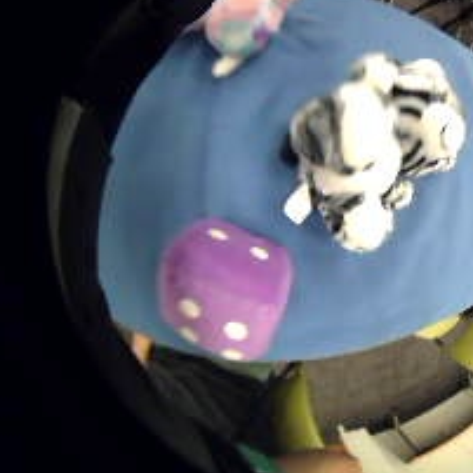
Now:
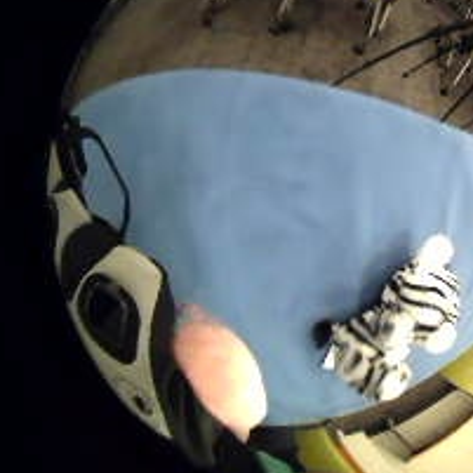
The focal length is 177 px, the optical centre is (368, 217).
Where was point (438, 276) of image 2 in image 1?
[435, 82]
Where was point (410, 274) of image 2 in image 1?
[404, 77]
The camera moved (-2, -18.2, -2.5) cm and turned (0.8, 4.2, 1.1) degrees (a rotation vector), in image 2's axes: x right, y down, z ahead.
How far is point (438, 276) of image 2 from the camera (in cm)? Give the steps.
In image 1: (435, 82)
Lens distortion: too large to triangulate
Depth ≈ 16.2 cm
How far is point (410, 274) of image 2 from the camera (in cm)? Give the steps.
In image 1: (404, 77)
Lens distortion: too large to triangulate
Depth ≈ 16.2 cm
